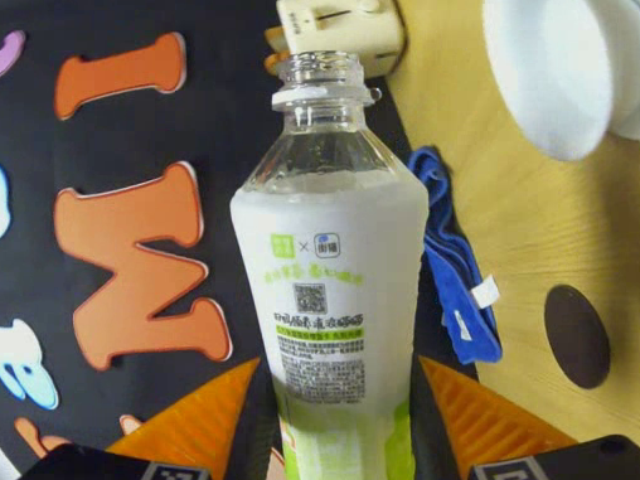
What's the distance to the dark coaster at pixel (577, 337) from the camera position? Answer: 21.3 centimetres
Which has the larger distance to the camera, pixel (382, 325) or pixel (459, 455)? Answer: pixel (382, 325)
How much greater is the camera distance to pixel (481, 192) than to pixel (314, 280)? Answer: 24.9 centimetres
Which sits in front relative to the camera, pixel (321, 309) or pixel (231, 337)? Answer: pixel (321, 309)
How much distance separates the camera from pixel (290, 323)? Answer: 10.7 centimetres
Distance, the dark coaster at pixel (577, 337) to pixel (481, 192)? Answer: 18.3 centimetres
